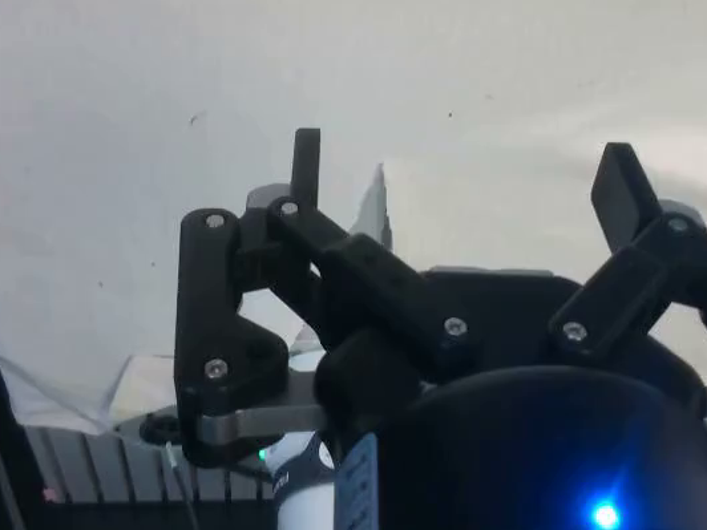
The camera depth at the surface at (443, 40) is 594mm.
The estimated distance from the surface at (207, 31) to the surface at (530, 56) is 238mm.
The 3D distance between the surface at (544, 173) and the surface at (342, 132) comes to 178mm.
Measured from the camera, the surface at (653, 174) sits behind the surface at (207, 31) by 113mm.
Measured in 3D, the distance from the surface at (85, 48) to the surface at (653, 174) is 468mm.
Seen from the camera, the surface at (530, 56) lies at a depth of 606mm.
The estimated depth of the surface at (342, 132) from the camera is 649mm.
Along the optical axis, the surface at (544, 173) is offset behind the surface at (85, 48) by 101mm.
